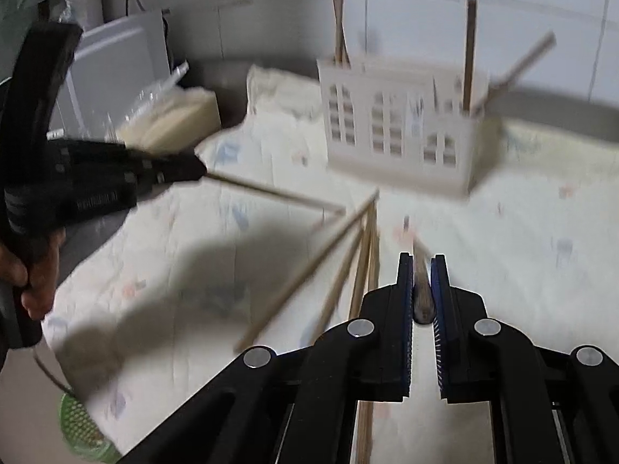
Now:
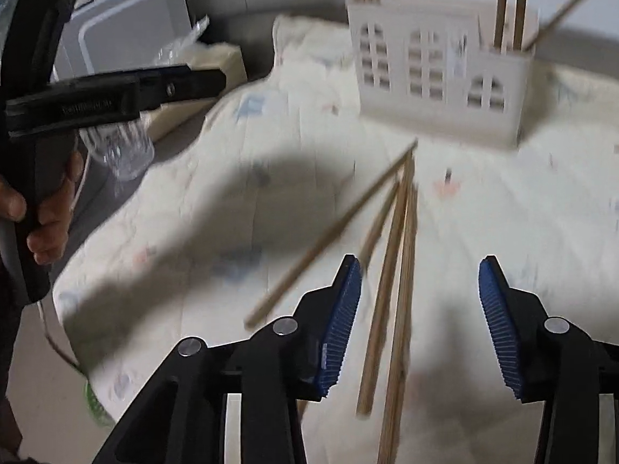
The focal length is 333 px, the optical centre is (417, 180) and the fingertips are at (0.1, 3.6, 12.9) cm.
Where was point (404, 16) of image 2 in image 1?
[369, 80]
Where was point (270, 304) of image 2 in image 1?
[254, 334]
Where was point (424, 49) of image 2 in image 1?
[386, 110]
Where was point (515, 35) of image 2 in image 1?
[463, 101]
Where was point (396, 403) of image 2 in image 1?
[367, 413]
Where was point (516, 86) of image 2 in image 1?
[466, 143]
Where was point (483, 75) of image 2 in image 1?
[437, 134]
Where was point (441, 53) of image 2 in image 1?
[401, 114]
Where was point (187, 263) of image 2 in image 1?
[176, 296]
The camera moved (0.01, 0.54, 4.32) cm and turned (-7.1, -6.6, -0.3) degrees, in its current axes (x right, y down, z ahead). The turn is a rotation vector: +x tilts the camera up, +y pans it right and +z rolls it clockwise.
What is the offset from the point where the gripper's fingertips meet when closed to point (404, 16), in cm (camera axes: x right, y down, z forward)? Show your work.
In image 1: (369, 80)
Lens distortion: too large to triangulate
Estimated depth: about 28.1 cm
Right of the camera: about -1.2 cm
Down from the camera: about -15.2 cm
From the fingertips = (right, down, depth) - fingertips = (-1.2, -15.2, 28.1) - (0.1, 3.6, 12.9) = (-1.3, -18.8, 15.2) cm
Between the fingers? no
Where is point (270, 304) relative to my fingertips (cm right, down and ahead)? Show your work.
In image 1: (254, 334)
Lens distortion: too large to triangulate
Estimated depth: about 20.7 cm
Right of the camera: about -10.4 cm
Down from the camera: about 8.7 cm
From the fingertips = (right, down, depth) - fingertips = (-10.4, 8.7, 20.7) - (0.1, 3.6, 12.9) = (-10.5, 5.1, 7.8) cm
Between the fingers? no
